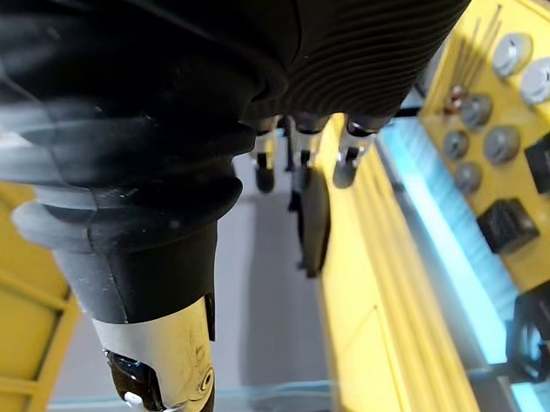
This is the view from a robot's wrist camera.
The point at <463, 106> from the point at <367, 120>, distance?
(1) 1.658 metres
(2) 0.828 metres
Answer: 2
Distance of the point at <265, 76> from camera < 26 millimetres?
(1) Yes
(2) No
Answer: 2
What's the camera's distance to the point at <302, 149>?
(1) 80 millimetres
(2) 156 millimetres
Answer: 2
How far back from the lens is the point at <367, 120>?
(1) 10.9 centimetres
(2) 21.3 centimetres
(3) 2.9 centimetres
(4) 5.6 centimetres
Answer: 1
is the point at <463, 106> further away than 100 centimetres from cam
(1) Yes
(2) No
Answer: 2
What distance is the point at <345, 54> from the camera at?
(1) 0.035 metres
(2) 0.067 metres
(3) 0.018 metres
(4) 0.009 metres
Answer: 2
